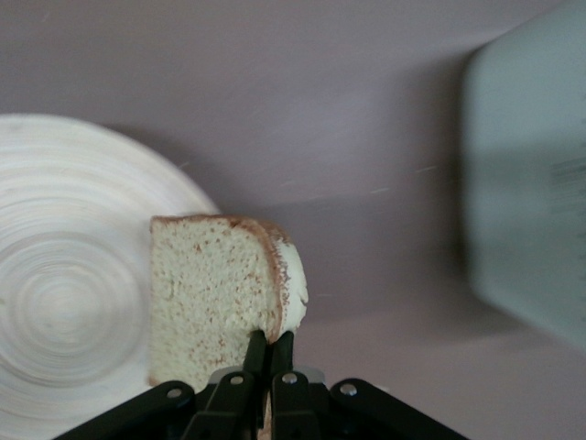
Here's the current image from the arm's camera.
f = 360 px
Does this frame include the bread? yep
